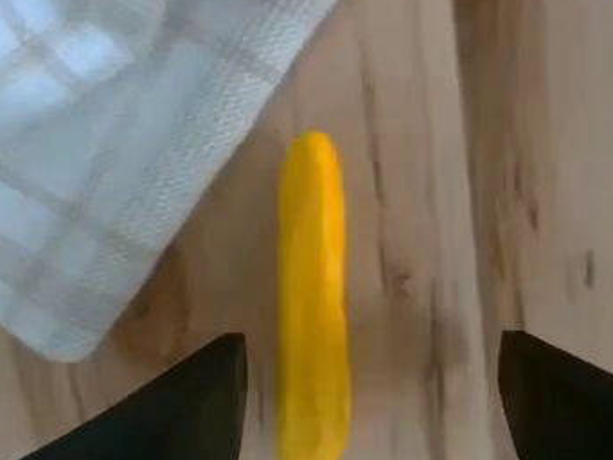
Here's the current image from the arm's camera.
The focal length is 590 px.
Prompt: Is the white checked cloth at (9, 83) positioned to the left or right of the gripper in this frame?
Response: left

